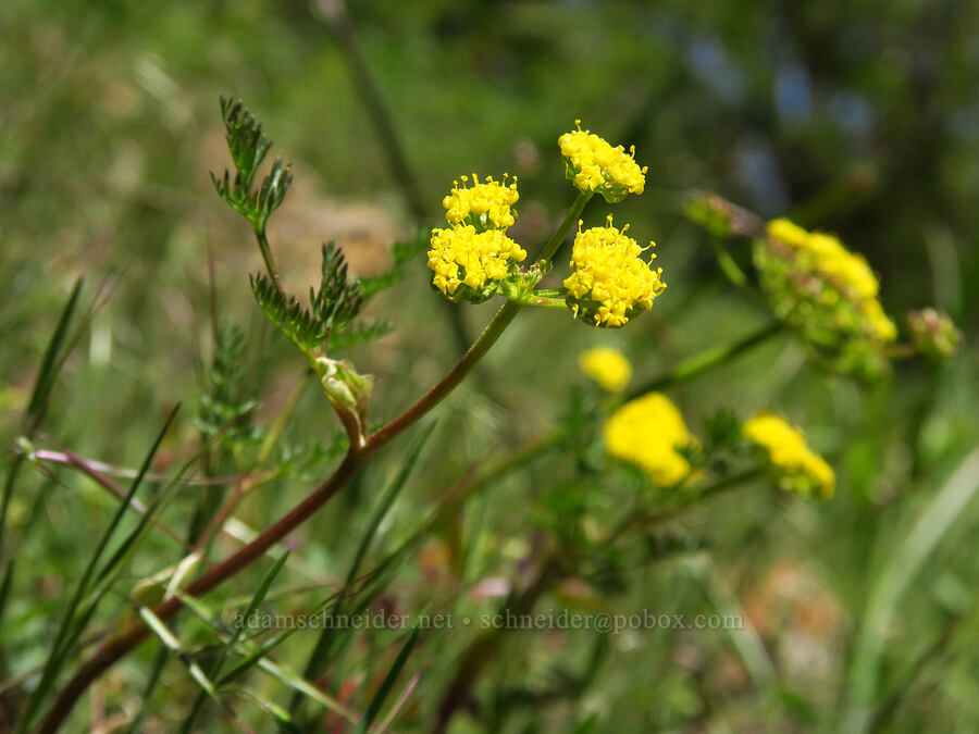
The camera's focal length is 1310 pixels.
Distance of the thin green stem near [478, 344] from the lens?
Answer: Roughly 13.2 cm from the viewpoint.
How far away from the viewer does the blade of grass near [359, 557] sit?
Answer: About 15.9 cm.
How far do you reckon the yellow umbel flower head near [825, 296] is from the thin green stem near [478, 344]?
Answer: Looks like 7.1 cm.
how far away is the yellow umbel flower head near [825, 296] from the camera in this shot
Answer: Its depth is about 18.4 cm.
